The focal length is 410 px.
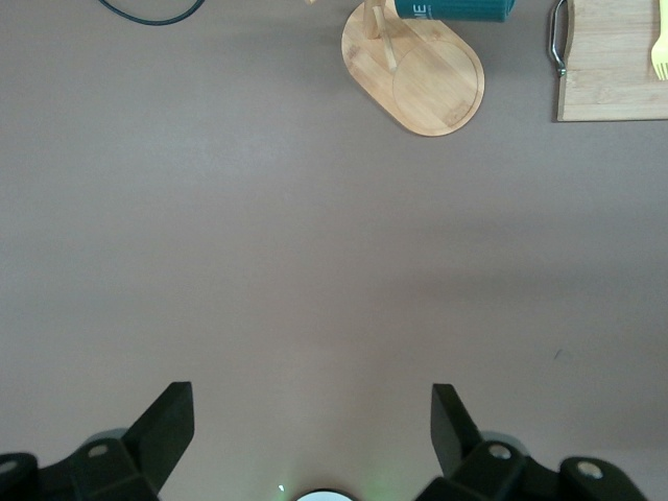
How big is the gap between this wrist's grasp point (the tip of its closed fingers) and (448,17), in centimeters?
36.6

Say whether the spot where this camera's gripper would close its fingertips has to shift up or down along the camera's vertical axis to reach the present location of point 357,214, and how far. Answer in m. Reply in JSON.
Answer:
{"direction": "up", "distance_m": 0.123}

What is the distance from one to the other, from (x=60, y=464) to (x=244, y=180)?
53.3 cm

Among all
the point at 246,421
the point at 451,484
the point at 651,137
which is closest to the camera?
the point at 451,484

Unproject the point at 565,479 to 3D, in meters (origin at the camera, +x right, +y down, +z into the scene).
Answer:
(0.054, 0.053, 0.095)

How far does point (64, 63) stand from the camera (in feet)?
1.921

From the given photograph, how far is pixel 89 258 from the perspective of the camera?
0.640m

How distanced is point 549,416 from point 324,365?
1.258 feet

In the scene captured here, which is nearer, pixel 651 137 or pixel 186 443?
pixel 186 443

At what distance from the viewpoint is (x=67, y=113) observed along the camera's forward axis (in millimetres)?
599

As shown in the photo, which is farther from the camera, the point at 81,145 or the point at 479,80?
the point at 81,145

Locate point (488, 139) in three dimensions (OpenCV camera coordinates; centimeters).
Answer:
(22.1, -16.8, 58.7)

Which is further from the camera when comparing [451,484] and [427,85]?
[427,85]

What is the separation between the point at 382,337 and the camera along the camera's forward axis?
2.129 ft

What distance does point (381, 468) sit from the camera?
0.694 metres

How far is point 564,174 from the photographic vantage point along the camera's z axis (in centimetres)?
59.2

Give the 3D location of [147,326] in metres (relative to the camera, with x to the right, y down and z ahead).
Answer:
(-0.311, 0.117, 0.659)

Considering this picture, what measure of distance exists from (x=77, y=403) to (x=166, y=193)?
403 millimetres

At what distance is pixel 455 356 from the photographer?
0.651 meters

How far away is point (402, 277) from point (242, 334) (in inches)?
10.74

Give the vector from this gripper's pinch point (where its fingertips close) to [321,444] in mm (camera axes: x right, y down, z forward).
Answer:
(-16, 262, 525)

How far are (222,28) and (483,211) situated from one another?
1.514ft

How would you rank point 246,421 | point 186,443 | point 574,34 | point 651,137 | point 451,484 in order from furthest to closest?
point 246,421
point 651,137
point 574,34
point 186,443
point 451,484

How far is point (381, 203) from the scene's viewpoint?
1.998 feet

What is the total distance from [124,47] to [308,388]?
0.590 m

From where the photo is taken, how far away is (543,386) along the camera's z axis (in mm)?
656

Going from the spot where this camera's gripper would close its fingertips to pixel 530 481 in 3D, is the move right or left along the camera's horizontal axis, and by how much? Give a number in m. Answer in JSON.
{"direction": "right", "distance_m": 0.058}
